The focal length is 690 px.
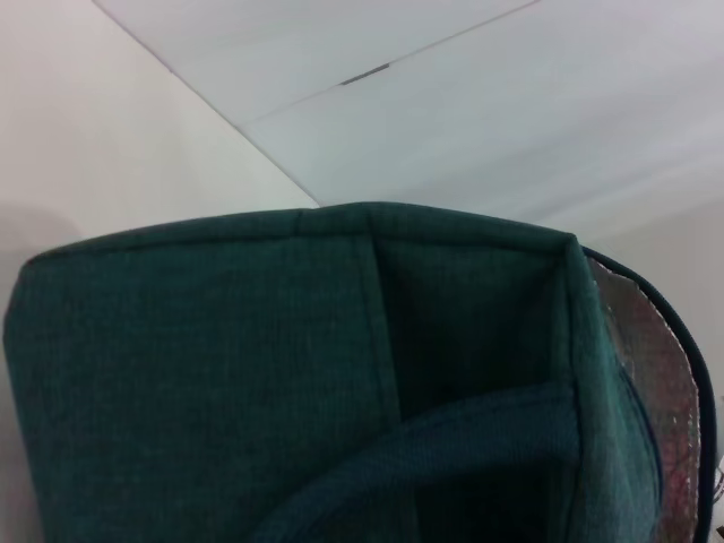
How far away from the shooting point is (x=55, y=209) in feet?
1.014

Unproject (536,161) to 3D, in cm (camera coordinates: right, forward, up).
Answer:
(23.5, 89.5, 14.7)

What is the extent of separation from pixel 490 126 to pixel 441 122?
7.1 cm

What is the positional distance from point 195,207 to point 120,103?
0.085 meters

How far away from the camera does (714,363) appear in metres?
1.454

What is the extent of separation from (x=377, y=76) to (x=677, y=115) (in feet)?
1.587

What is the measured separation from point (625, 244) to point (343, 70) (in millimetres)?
1118

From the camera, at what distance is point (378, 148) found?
724 mm

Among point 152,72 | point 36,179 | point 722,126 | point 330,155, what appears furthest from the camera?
point 722,126

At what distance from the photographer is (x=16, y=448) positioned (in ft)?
0.803

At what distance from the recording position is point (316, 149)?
0.687 meters

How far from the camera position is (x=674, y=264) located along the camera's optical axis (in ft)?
4.856

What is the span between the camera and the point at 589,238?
1.461 metres

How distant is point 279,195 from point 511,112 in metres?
0.261

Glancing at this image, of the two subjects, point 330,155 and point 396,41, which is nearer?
point 396,41

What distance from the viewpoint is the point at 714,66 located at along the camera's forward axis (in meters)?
0.755

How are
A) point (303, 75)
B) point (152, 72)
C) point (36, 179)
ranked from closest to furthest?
1. point (36, 179)
2. point (152, 72)
3. point (303, 75)

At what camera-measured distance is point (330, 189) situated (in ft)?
2.610

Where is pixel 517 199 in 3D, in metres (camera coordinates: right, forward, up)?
(0.244, 1.034, 0.112)

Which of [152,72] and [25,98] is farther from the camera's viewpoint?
[152,72]

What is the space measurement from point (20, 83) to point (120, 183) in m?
0.075

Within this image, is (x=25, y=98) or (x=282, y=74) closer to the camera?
(x=25, y=98)

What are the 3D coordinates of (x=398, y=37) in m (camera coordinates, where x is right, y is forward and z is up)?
(0.034, 0.537, 0.184)
